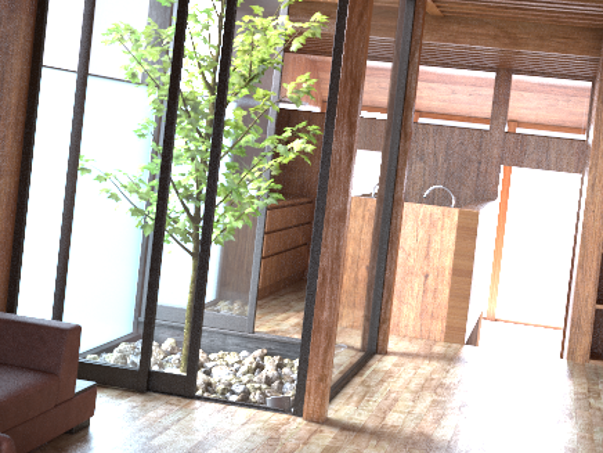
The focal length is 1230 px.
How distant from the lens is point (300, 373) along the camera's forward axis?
5865 millimetres

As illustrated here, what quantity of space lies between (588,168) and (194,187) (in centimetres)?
348

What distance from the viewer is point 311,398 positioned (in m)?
5.80

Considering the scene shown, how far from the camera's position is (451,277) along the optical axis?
8577mm

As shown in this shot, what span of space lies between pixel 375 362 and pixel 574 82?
4.36 metres

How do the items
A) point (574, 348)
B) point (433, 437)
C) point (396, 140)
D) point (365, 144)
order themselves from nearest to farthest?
point (433, 437) < point (365, 144) < point (396, 140) < point (574, 348)

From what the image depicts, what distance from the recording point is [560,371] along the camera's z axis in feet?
26.0

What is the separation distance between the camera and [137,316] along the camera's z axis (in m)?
5.99

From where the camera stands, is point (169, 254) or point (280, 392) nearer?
point (169, 254)

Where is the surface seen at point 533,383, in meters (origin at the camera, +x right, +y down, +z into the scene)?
(1.39, 0.94, 7.43)

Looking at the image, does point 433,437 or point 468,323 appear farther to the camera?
point 468,323

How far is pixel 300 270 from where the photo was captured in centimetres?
1103

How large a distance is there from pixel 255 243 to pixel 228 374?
3.48 ft

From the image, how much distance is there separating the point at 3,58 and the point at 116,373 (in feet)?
5.29

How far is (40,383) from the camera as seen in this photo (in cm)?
466

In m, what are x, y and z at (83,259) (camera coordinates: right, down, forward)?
(-1.07, 0.16, 6.04)

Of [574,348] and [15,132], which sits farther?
[574,348]

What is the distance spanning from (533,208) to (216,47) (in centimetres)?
775

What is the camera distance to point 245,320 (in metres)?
8.03

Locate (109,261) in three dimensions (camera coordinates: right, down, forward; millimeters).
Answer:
(-939, 168, 6011)

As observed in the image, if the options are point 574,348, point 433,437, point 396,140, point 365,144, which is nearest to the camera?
point 433,437

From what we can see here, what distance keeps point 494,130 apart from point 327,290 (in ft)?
18.1

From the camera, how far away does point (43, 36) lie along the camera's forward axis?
602cm
